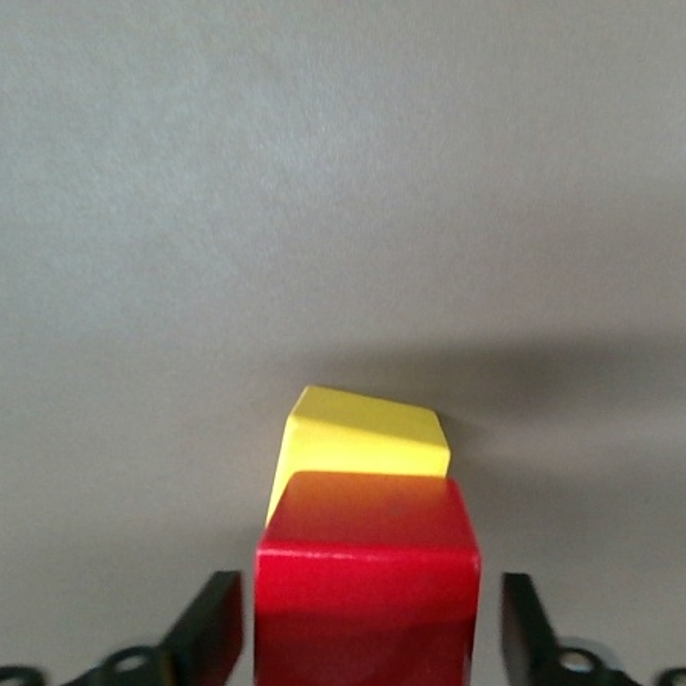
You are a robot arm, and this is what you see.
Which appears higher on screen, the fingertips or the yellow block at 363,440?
the yellow block at 363,440
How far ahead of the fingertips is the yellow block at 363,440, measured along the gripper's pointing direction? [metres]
0.009
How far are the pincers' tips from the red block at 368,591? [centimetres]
3.7
